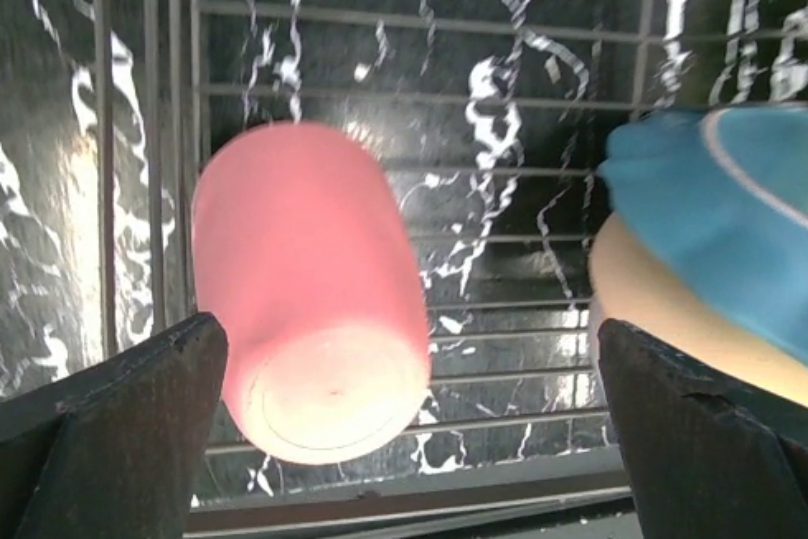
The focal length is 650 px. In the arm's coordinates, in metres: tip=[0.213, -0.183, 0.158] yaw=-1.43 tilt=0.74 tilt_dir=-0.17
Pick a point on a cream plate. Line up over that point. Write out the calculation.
Cream plate: at (668, 320)
Going straight down, the gripper lands at: (400, 317)
Offset right in the picture ≈ 0.096 m
Offset up in the picture ≈ -0.014 m
Picture right, in the arm's axes = (cos(yaw), sin(yaw)) = (cos(-1.43), sin(-1.43)) = (0.140, -0.990)
Picture up, in the arm's axes = (-sin(yaw), cos(yaw)) = (0.990, 0.140)
Move = offset right × picture right + offset up × picture up = 0.096 × (0.140, -0.990) + (-0.014) × (0.990, 0.140) = (0.000, -0.097) m
New position = tip + move = (0.213, -0.183) + (0.000, -0.097) = (0.213, -0.280) m
Length of the move = √(0.000² + (-0.097)²) = 0.097 m
Lined up before the move (within 0.02 m)? 0.097 ≥ 0.02, so no
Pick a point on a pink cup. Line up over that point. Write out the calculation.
Pink cup: at (314, 302)
Going straight down, the gripper lands at: (400, 317)
Offset right in the picture ≈ -0.022 m
Offset up in the picture ≈ 0.004 m
Picture right, in the arm's axes = (cos(yaw), sin(yaw)) = (cos(-1.43), sin(-1.43)) = (0.140, -0.990)
Picture up, in the arm's axes = (-sin(yaw), cos(yaw)) = (0.990, 0.140)
Move = offset right × picture right + offset up × picture up = -0.022 × (0.140, -0.990) + 0.004 × (0.990, 0.140) = (0.001, 0.022) m
New position = tip + move = (0.213, -0.183) + (0.001, 0.022) = (0.214, -0.161) m
Length of the move = √(0.001² + 0.022²) = 0.022 m
Lined up before the move (within 0.02 m)? 0.022 ≥ 0.02, so no
